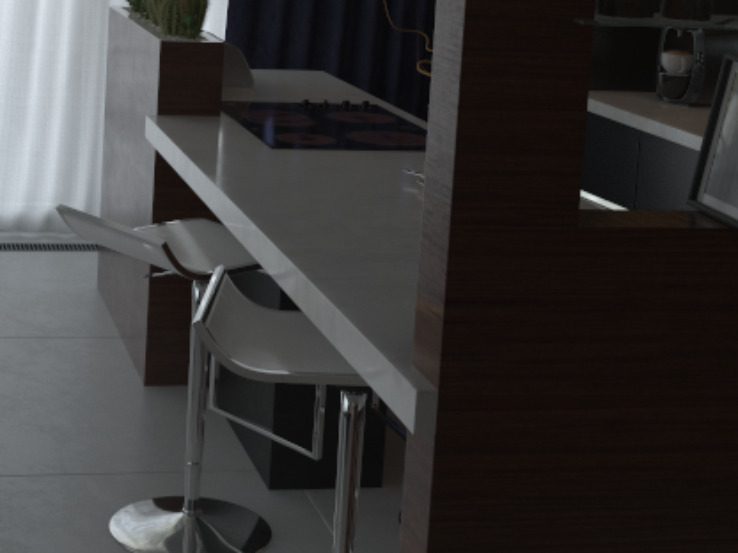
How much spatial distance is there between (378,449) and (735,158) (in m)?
1.75

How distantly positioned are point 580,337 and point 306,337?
698mm

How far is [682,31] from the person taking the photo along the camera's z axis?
507 cm

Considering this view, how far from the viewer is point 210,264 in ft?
10.4

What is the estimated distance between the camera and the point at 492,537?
7.19ft

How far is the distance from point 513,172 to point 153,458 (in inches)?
79.5

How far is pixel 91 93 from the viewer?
5.86 meters

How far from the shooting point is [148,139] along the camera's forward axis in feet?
13.6

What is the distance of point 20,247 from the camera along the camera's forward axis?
227 inches

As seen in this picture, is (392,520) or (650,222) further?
(392,520)

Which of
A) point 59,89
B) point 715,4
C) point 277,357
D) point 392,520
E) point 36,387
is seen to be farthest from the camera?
point 59,89

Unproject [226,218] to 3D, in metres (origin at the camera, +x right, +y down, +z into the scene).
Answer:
(-0.29, -0.12, 3.21)

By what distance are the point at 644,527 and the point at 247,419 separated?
151 cm

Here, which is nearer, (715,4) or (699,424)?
(699,424)

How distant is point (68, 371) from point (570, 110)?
2661mm

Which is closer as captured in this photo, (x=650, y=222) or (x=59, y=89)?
(x=650, y=222)

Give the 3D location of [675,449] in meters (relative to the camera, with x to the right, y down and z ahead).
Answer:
(0.41, 0.23, 2.24)

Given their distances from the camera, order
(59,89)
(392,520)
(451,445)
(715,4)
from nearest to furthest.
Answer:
(451,445)
(392,520)
(715,4)
(59,89)

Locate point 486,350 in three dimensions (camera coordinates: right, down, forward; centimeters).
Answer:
(15, 9, 212)

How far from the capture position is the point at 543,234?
6.90 ft

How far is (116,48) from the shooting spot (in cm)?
493

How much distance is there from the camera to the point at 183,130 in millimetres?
3978

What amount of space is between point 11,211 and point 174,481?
8.03 feet
